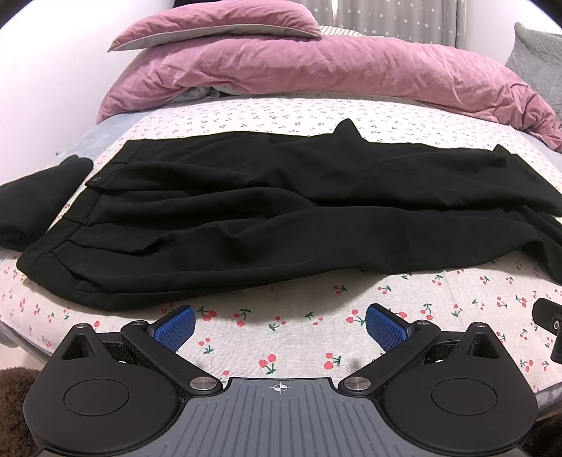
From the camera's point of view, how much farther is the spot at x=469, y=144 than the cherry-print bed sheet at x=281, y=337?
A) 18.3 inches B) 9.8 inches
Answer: B
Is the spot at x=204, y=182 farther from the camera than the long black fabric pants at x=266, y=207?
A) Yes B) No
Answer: A
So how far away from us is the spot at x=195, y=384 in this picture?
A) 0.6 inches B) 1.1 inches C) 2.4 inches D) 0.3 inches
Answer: C
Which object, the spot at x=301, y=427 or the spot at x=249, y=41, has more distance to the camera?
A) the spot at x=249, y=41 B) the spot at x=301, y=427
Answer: A
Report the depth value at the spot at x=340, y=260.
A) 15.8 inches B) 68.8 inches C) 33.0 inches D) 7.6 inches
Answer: D
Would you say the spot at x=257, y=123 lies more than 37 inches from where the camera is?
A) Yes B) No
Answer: B
